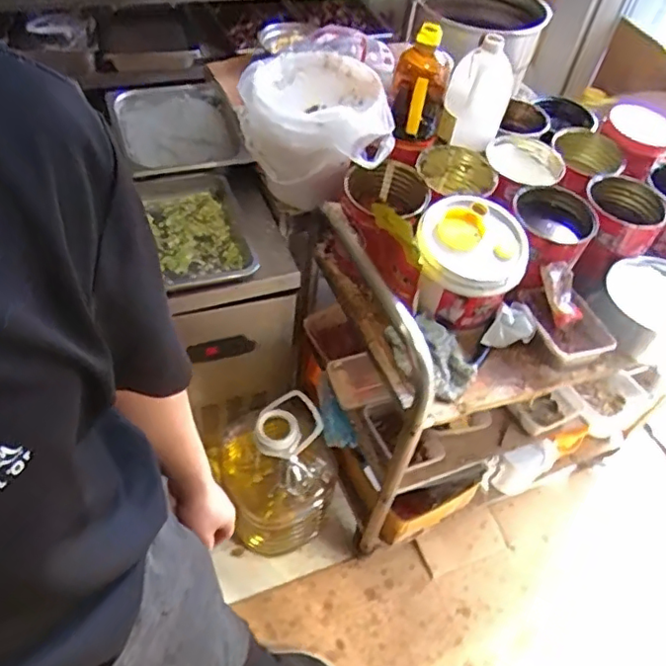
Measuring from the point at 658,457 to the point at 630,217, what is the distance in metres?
1.087

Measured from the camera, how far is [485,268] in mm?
1043

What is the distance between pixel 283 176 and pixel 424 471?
70.3 centimetres

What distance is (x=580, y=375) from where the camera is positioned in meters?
1.098

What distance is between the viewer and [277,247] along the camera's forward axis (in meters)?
1.171

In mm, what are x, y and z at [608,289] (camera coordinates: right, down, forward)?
(561, -90, 1179)

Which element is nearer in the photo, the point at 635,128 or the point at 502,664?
the point at 635,128

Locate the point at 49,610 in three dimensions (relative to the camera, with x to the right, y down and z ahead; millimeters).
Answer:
(-162, 159, 331)

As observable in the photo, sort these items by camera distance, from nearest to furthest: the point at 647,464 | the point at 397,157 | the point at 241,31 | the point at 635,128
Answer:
the point at 397,157, the point at 635,128, the point at 647,464, the point at 241,31

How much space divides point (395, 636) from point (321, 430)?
644 millimetres

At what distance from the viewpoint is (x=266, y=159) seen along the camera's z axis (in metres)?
1.154

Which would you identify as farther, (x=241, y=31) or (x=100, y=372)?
(x=241, y=31)

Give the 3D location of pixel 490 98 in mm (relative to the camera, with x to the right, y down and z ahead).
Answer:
(322, -479, 1180)

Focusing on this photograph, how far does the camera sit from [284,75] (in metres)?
1.142

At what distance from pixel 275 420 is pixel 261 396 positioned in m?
0.097

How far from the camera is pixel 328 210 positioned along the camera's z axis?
1.120m

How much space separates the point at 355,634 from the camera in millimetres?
1544

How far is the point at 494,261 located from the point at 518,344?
18.4cm

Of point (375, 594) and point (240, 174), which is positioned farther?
point (375, 594)

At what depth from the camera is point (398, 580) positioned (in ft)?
5.367

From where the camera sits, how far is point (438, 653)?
4.942 ft

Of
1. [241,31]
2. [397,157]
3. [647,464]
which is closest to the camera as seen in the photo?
[397,157]

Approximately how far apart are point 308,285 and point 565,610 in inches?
45.70
